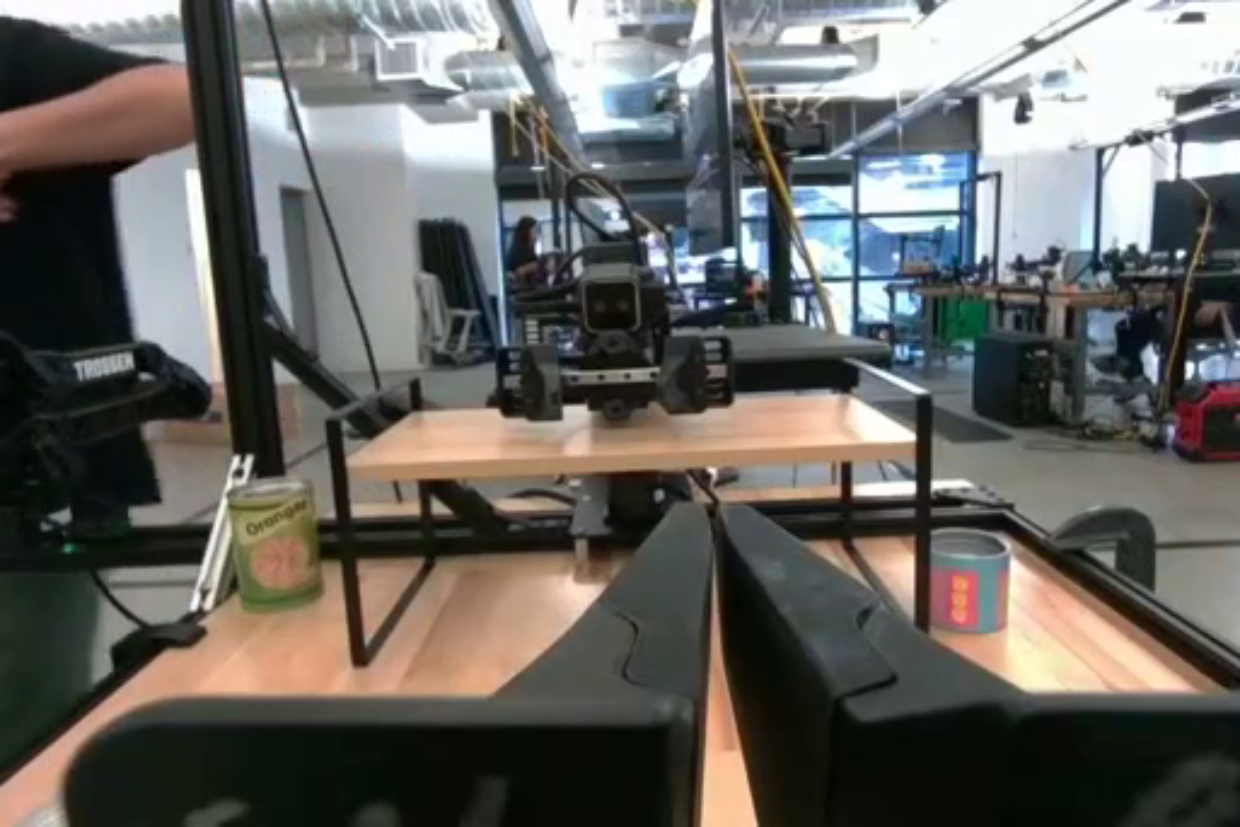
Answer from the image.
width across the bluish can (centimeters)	5.2
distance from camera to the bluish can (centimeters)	58.6
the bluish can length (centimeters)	7.6
